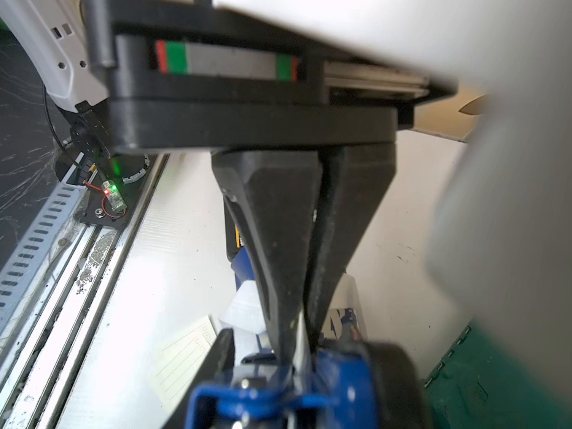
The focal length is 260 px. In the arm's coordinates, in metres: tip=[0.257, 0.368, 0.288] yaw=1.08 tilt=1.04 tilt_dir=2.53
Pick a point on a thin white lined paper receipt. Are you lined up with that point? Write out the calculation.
Thin white lined paper receipt: pixel (179, 356)
Going straight down, the gripper lands at: (238, 360)
Offset right in the picture: about -0.074 m
Offset up in the picture: about 0.003 m
Picture right, in the arm's axes = (cos(yaw), sin(yaw)) = (cos(1.08), sin(1.08)) = (0.471, 0.882)
Picture up, in the arm's axes = (-sin(yaw), cos(yaw)) = (-0.882, 0.471)
Move = offset right * picture right + offset up * picture up = -0.074 * (0.471, 0.882) + 0.003 * (-0.882, 0.471) = (-0.037, -0.064) m
Goal = tip + move = (0.257, 0.368) + (-0.037, -0.064) = (0.220, 0.304) m
Length of the move = sqrt((-0.037)^2 + (-0.064)^2) = 0.074 m
Lined up (within 0.02 m)? 0.074 >= 0.02, so no
